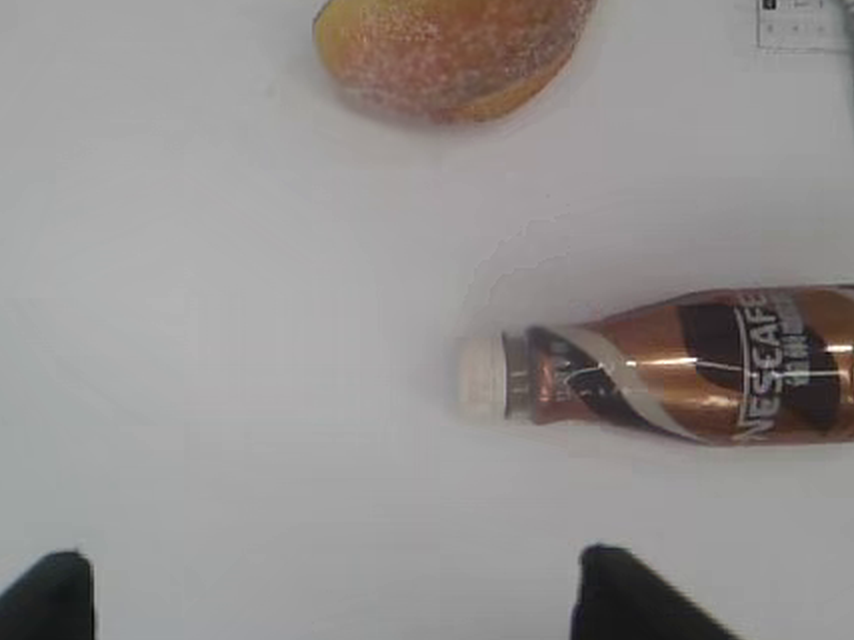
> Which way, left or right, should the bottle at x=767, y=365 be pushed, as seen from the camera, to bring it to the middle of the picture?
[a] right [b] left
[b]
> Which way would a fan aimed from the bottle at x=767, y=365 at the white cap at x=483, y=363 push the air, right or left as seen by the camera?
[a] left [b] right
[a]
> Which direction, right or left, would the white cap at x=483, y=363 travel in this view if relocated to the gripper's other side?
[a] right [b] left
[b]
